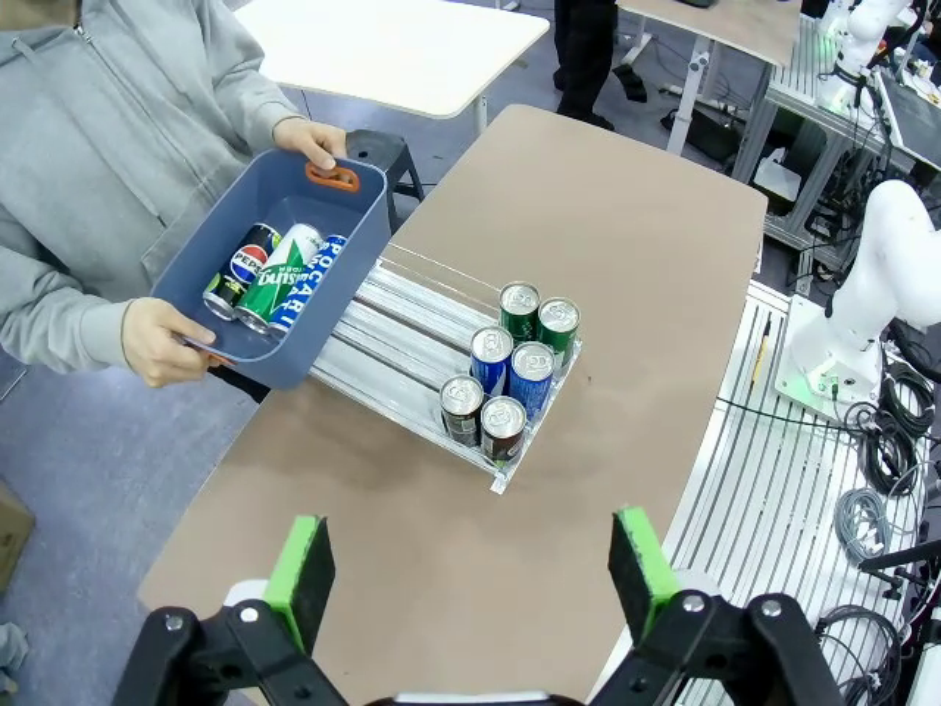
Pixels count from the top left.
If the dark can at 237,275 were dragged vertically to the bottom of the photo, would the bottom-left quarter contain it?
yes

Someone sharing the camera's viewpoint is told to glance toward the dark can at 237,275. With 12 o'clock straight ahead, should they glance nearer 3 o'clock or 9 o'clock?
9 o'clock

